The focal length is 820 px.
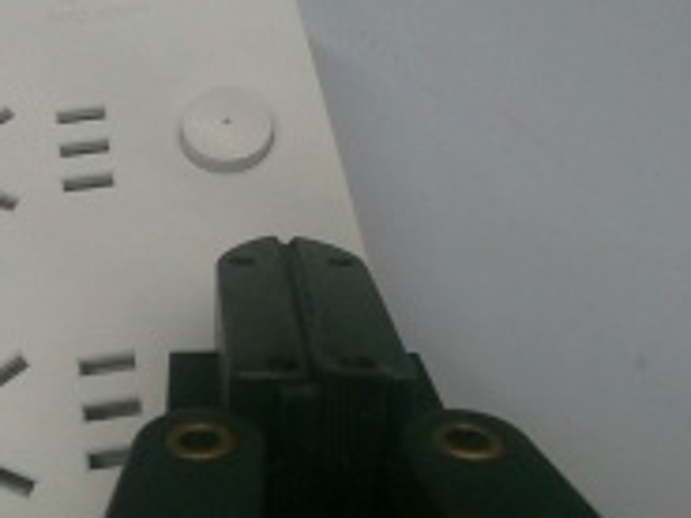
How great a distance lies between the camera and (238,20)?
0.134 metres

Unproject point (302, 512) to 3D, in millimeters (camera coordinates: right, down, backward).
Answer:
(-4, 23, -75)

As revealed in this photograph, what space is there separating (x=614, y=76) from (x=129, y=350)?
12.7 centimetres

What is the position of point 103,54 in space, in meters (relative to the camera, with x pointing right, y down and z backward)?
(-0.039, -0.033, -0.127)

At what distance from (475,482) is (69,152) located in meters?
0.081

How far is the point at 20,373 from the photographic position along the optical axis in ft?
0.330

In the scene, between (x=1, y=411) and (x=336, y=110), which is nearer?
(x=1, y=411)

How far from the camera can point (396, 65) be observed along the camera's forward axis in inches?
7.00

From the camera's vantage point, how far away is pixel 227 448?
7.0cm

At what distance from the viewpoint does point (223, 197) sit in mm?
118

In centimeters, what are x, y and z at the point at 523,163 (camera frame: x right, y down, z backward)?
(3.4, -1.9, -17.1)

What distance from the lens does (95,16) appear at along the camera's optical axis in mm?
130

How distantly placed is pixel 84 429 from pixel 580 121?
0.123m

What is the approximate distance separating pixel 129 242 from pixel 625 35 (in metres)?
0.128

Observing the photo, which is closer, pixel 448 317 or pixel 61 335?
pixel 61 335

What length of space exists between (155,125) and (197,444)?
6.4 centimetres

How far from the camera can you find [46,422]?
9.8 cm

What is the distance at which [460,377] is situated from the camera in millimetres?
147

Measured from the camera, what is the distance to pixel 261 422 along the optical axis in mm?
74

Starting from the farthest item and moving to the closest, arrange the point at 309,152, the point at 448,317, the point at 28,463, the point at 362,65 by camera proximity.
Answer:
the point at 362,65 > the point at 448,317 > the point at 309,152 > the point at 28,463

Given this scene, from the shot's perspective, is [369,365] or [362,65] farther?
[362,65]

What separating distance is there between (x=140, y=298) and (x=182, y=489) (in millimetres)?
49

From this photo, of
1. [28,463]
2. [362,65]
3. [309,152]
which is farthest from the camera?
[362,65]
